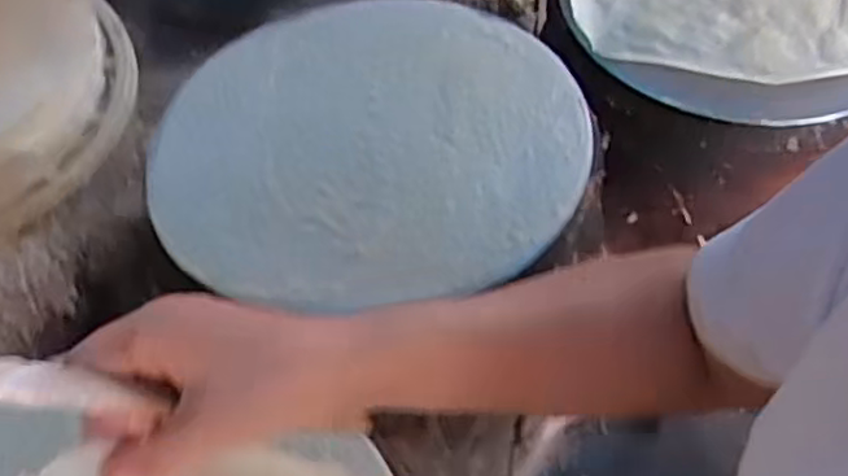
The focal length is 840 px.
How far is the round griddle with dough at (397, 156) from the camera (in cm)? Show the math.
Opposite edges: (146, 156), (595, 156)
Real size ≈ 38.7 cm
Size in pixels = 595 - 146 = 449 px
Depth = focal length · real size / size in pixels = 840 · 38.7 / 449 = 72.4 cm
